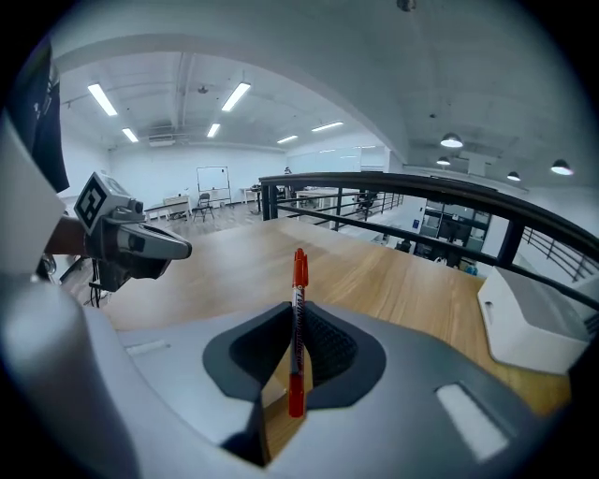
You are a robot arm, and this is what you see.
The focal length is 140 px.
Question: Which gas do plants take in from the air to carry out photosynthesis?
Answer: Plants take in carbon dioxide for photosynthesis.

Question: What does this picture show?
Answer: A robot gripper holds a red marker upright above a wooden tabletop, with another robotic gripper to the left and a bright, white-walled room with a black railing in the background.

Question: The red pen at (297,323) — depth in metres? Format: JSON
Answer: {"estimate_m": 0.10}

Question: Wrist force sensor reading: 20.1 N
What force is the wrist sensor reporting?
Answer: 20.1 N

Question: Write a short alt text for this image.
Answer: Fisheye view of a robot gripper grasping a red marker over a wooden table.

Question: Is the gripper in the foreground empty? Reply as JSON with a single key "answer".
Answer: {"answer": "no"}

